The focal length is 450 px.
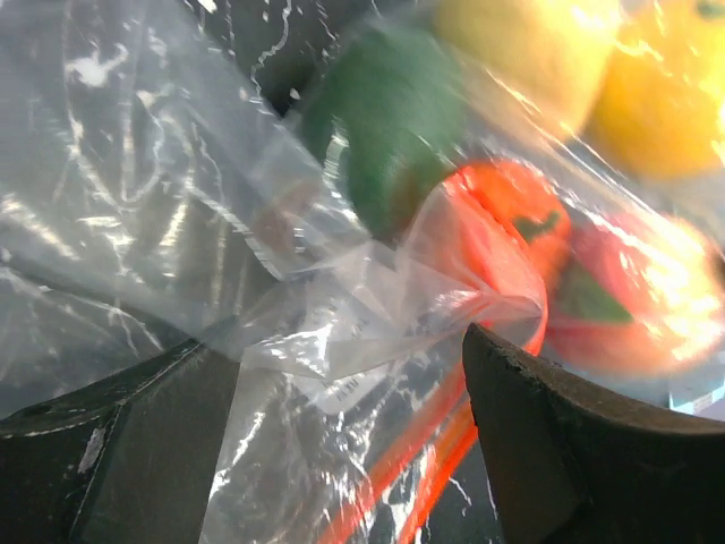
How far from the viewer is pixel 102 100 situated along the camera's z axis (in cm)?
15.0

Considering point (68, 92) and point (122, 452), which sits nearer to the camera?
point (122, 452)

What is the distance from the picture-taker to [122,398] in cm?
8.1

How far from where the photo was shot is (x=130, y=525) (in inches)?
3.12

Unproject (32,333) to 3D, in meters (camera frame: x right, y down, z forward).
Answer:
(-0.101, 0.018, 0.137)

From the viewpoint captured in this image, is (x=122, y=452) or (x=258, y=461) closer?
(x=122, y=452)

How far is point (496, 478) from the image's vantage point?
112 millimetres

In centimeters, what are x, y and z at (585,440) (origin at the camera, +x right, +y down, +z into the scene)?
(3.6, 2.6, 6.9)

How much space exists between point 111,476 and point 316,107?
0.169m

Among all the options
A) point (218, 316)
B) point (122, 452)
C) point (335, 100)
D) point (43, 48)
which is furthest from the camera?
point (335, 100)

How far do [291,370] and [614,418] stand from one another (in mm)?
136

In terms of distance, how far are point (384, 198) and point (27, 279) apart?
5.48 inches

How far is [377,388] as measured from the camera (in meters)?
0.211

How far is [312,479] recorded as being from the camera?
19.6 cm

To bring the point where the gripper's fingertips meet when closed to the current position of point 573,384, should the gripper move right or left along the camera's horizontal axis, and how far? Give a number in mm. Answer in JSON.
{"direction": "right", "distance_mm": 47}

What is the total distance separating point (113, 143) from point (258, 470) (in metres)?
0.136

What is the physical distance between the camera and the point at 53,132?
0.141m

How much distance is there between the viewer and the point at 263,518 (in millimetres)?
183

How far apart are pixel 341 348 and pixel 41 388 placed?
0.358ft

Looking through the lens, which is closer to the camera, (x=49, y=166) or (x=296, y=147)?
(x=49, y=166)

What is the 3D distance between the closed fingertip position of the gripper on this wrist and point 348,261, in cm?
5.5

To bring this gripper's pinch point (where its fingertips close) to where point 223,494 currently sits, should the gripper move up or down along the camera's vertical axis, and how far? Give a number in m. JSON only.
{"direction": "down", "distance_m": 0.067}

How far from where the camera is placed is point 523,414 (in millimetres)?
94

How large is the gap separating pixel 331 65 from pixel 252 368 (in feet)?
0.473

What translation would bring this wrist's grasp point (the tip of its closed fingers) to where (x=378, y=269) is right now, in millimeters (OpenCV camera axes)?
(13, -22, 50)

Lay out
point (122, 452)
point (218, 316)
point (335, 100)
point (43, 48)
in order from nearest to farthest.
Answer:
1. point (122, 452)
2. point (43, 48)
3. point (218, 316)
4. point (335, 100)

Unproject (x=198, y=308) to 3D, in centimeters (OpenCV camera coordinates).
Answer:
(-6.1, 1.3, 17.2)
